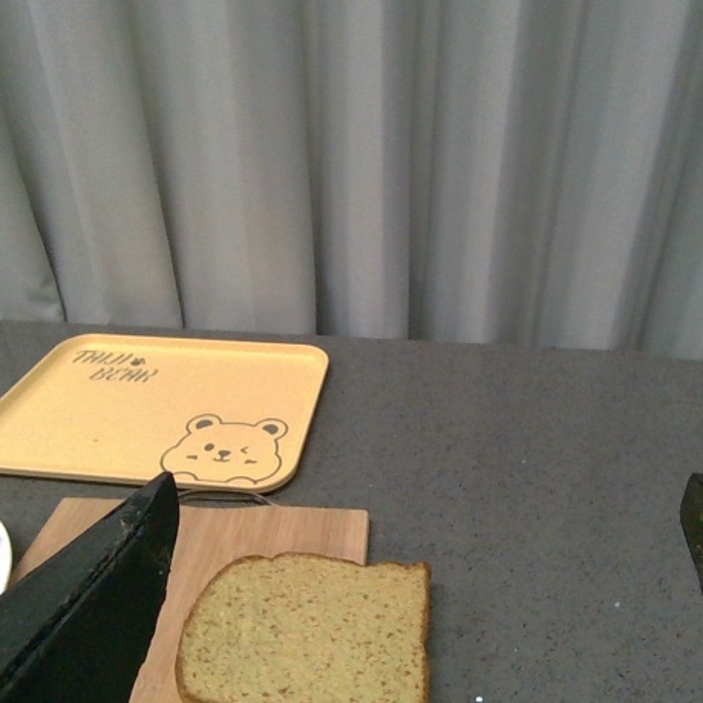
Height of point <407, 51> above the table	311 millimeters
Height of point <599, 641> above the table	0 millimeters
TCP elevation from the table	283 millimeters
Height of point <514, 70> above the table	296 millimeters
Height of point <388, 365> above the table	0 millimeters
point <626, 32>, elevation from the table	328 millimeters
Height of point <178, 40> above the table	322 millimeters
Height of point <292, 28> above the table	331 millimeters
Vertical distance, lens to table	353 millimeters
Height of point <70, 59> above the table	307 millimeters
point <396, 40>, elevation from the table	321 millimeters
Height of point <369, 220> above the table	149 millimeters
